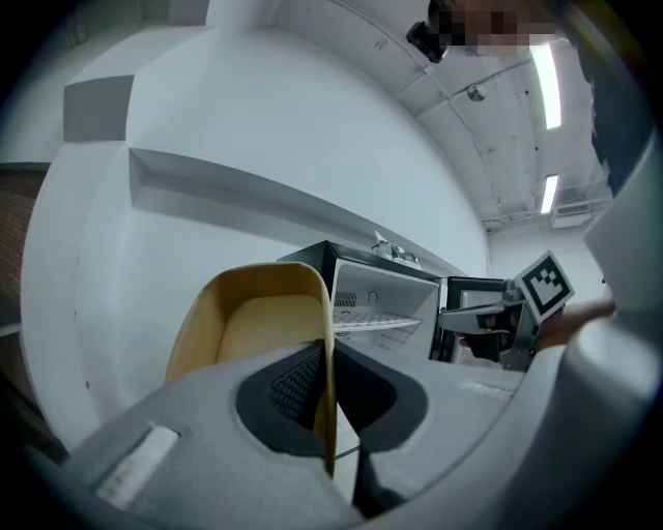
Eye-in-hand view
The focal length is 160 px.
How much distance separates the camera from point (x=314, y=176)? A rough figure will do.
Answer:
52 cm
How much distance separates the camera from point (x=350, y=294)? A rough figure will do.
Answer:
50 cm
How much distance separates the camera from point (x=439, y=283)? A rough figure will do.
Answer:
41 cm
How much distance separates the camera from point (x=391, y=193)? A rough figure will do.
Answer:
75 cm
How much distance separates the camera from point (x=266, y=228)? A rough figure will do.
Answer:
57 cm
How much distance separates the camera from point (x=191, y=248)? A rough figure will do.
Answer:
43 cm
